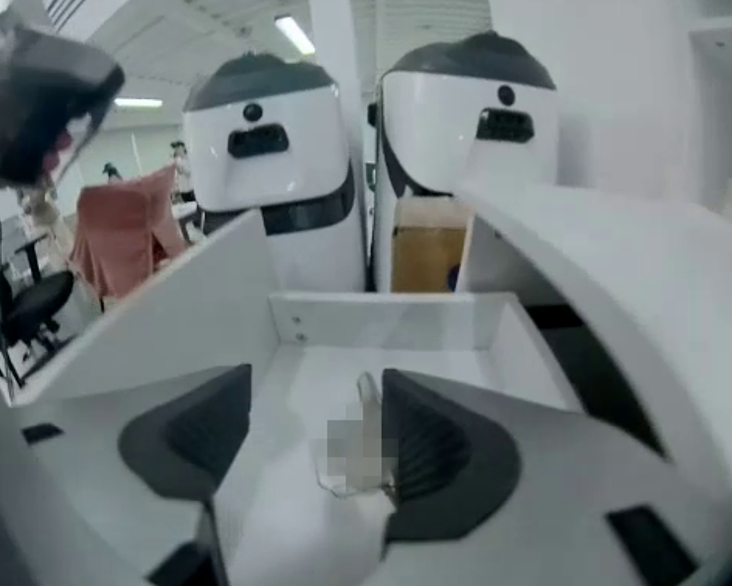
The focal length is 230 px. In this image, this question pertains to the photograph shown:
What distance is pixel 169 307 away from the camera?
121mm

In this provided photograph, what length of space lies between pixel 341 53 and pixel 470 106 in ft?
3.028

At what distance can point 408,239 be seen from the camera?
371mm

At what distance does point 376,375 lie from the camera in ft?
0.915

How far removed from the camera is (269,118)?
455mm

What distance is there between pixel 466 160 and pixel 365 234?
0.451 metres

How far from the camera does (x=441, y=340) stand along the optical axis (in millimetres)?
295

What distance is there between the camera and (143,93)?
6.433ft

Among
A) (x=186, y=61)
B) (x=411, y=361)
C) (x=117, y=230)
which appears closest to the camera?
(x=411, y=361)

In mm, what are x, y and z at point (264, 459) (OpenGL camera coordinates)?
(-92, -170, -199)

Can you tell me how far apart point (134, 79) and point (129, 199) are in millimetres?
3853

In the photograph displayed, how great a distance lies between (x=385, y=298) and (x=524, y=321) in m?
0.149

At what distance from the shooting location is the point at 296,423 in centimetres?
23.1

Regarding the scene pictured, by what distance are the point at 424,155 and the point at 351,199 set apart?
0.863 ft

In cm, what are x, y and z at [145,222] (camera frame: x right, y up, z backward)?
(-108.8, 31.9, -80.3)

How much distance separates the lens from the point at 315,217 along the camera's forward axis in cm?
64.1

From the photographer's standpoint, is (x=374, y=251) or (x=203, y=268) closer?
(x=203, y=268)

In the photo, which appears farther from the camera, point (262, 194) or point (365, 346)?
point (262, 194)

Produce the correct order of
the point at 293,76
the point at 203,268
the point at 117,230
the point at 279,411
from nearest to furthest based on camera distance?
the point at 203,268, the point at 279,411, the point at 293,76, the point at 117,230

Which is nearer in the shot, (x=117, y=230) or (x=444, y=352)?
(x=444, y=352)

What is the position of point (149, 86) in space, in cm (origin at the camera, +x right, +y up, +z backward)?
(-350.2, 340.8, -188.2)

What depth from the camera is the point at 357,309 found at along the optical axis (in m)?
0.273

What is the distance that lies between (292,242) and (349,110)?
2.810ft
